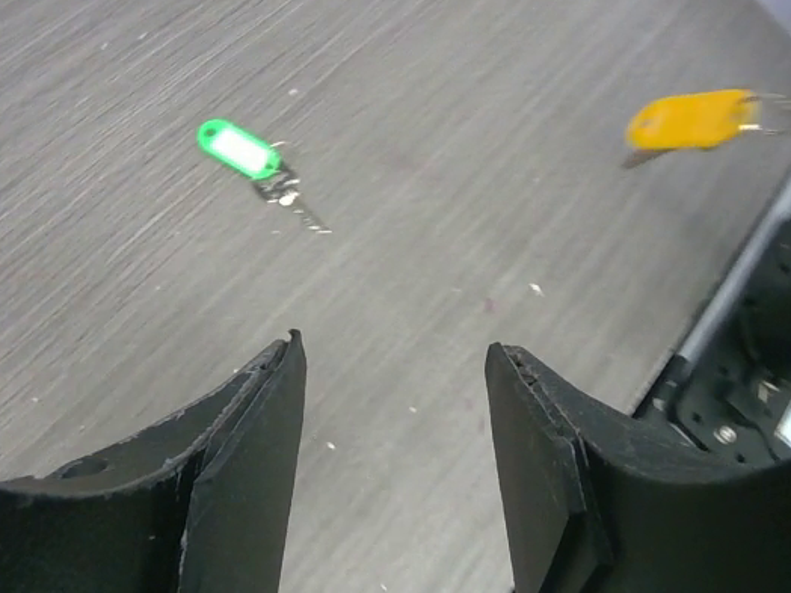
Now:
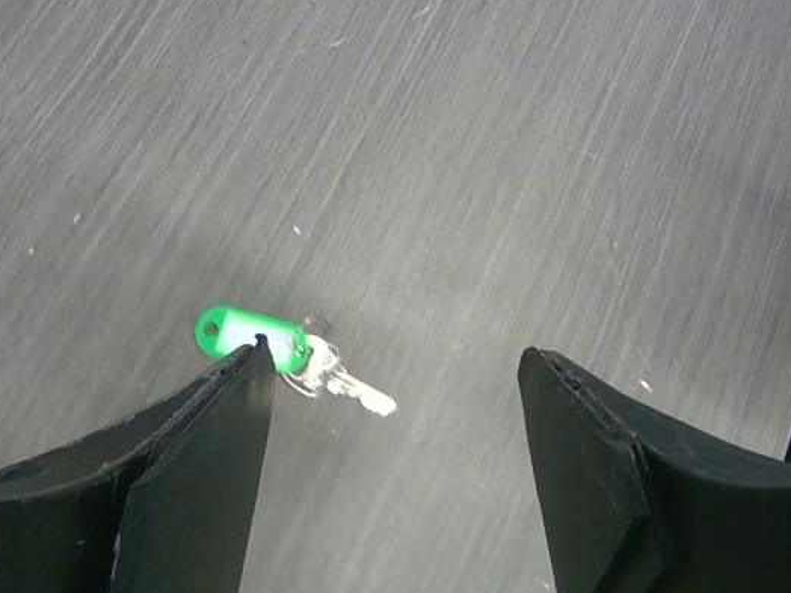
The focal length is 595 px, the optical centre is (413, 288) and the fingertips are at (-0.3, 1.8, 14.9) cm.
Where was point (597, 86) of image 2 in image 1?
[549, 69]
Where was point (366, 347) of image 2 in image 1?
[319, 184]
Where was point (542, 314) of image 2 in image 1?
[465, 207]
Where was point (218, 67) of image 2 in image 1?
out of view
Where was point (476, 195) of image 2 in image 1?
[433, 111]
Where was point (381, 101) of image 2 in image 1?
[379, 31]
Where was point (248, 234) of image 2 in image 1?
[258, 83]
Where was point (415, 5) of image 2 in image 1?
out of view
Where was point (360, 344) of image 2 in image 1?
[315, 180]
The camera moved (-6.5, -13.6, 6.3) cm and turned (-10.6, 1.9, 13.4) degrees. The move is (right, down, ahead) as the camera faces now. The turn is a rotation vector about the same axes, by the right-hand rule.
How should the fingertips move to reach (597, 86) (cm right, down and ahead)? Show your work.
Same point in image 1: (549, 69)
Lens distortion: small
Corrected for the turn = (549, 69) rotated by (10.6, -1.9, -13.4) degrees = (468, -91)
Shift in y = -91 - 86 = -177 px
Pixels from centre = -91 - 288 = -379 px
Depth = (focal length * move down - pixels from centre * move ahead) / shift = (595 * (-13.6) - (-379) * 6.3) / (-177) = (-8092 - (-2387.7)) / (-177) = -5704.3 / (-177) = 32.2 cm
Right of the camera = (x - centre x) * depth / focal length = (597 - 413) * 32.2 / 595 = 10.0 cm
Down from the camera = (y - centre y) * depth / focal length = (86 - 288) * 32.2 / 595 = -10.9 cm
Offset = (right, down, depth) - fingertips = (10.0, -10.9, 32.2) - (-0.3, 1.8, 14.9) = (10.3, -12.7, 17.3) cm
Between the fingers? no
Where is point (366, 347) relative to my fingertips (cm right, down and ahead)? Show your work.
Same point in image 1: (319, 184)
Lens distortion: small
Corrected for the turn = (319, 184) rotated by (10.6, -1.9, -13.4) degrees = (258, 94)
Shift in y = 94 - 347 = -253 px
Pixels from centre = 94 - 288 = -194 px
Depth = (focal length * move down - pixels from centre * move ahead) / shift = (595 * (-13.6) - (-194) * 6.3) / (-253) = (-8092 - (-1222.2)) / (-253) = -6869.8 / (-253) = 27.2 cm
Right of the camera = (x - centre x) * depth / focal length = (366 - 413) * 27.2 / 595 = -2.1 cm
Down from the camera = (y - centre y) * depth / focal length = (347 - 288) * 27.2 / 595 = 2.7 cm
Offset = (right, down, depth) - fingertips = (-2.1, 2.7, 27.2) - (-0.3, 1.8, 14.9) = (-1.8, 0.9, 12.3) cm
Between the fingers? no
